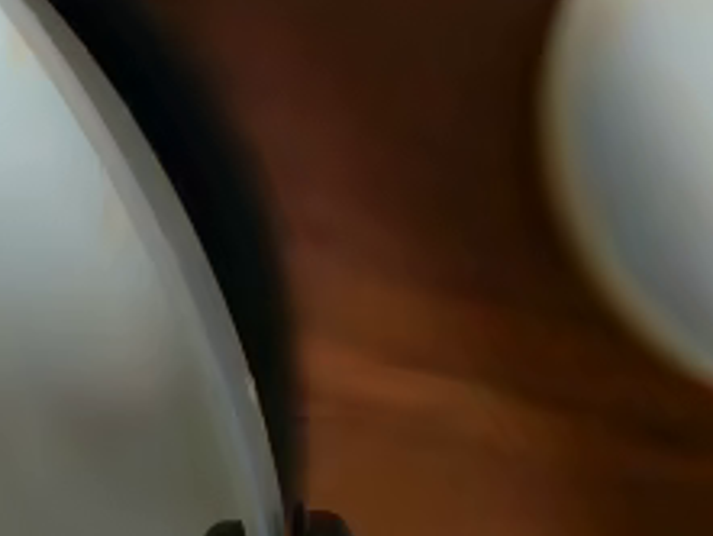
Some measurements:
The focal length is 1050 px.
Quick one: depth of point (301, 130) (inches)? 12.8 in.
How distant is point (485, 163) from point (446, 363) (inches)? Just about 2.6 in.
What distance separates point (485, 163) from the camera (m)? Close to 0.344 m.
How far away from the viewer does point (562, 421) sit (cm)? Maybe 34.2 cm.
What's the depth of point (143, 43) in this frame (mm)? I'd estimate 311 mm.
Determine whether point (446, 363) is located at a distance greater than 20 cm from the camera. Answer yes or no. yes
